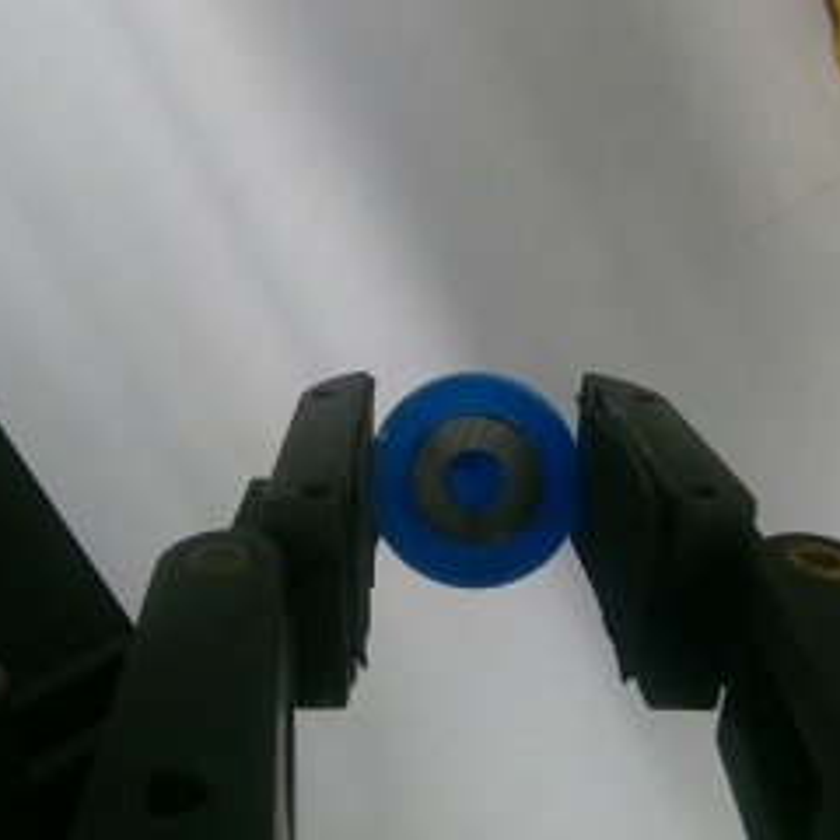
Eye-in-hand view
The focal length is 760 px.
What gripper opening do I need for the blue disc at (470, 565)?
A: 33 mm
B: 23 mm
B
Tell me how far into the scene the blue disc at (470, 565) sits, measured from the camera.
A: 45 mm
B: 89 mm
B
